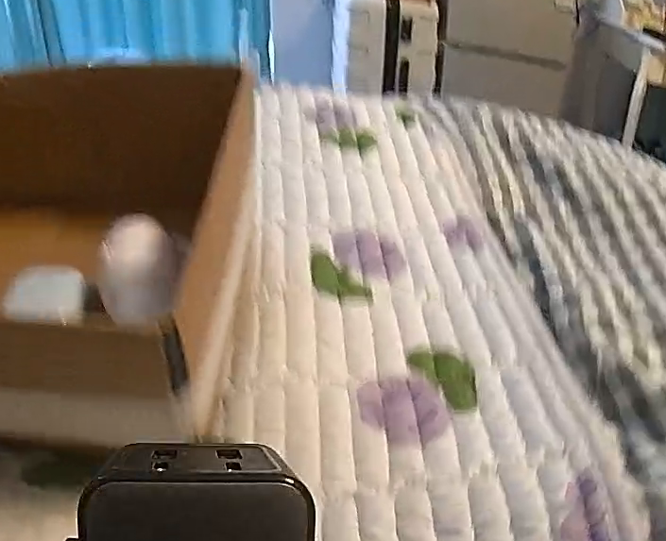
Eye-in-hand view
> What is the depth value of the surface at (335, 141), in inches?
Approx. 16.9 in.
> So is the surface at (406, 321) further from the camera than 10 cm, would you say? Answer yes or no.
Yes.
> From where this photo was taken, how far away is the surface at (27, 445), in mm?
Approx. 227 mm.
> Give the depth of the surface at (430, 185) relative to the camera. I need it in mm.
Approx. 405 mm.
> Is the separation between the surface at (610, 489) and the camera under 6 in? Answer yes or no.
No.
